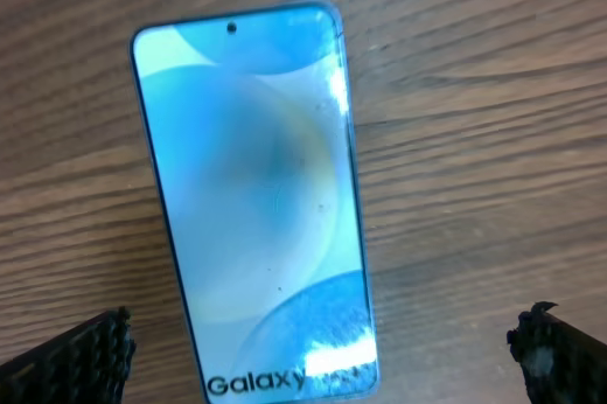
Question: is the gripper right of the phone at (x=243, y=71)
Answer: Yes.

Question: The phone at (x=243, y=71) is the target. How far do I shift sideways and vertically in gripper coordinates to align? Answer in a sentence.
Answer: Shift 0.024 metres to the left and 0.054 metres up.

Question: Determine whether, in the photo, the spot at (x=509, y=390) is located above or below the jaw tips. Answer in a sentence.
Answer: In the photo, the spot at (x=509, y=390) is below the jaw tips.

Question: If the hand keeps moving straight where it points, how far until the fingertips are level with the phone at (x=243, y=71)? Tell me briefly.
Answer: Looks like 0.070 metres.

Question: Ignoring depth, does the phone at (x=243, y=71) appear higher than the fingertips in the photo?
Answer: Yes.

